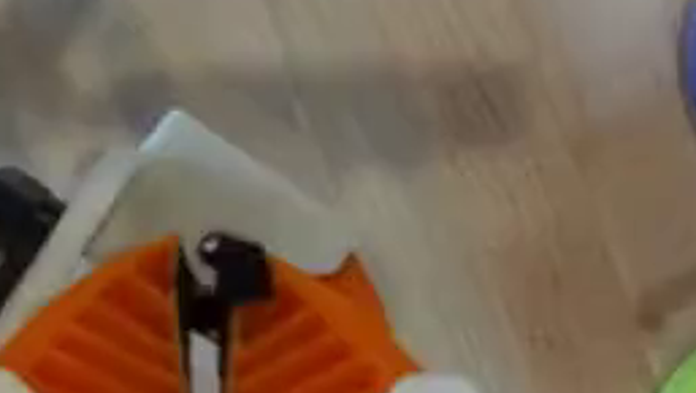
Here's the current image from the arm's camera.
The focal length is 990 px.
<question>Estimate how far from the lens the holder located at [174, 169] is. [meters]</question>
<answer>About 0.210 meters.</answer>
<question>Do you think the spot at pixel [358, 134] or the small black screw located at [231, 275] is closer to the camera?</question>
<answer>The small black screw located at [231, 275].</answer>
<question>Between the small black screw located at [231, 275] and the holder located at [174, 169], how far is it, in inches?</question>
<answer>About 1.5 inches.</answer>
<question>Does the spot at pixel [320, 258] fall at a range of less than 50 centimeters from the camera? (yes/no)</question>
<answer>Yes.</answer>
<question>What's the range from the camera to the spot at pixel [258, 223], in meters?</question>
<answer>About 0.218 meters.</answer>
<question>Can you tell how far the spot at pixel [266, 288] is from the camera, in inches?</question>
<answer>About 7.1 inches.</answer>
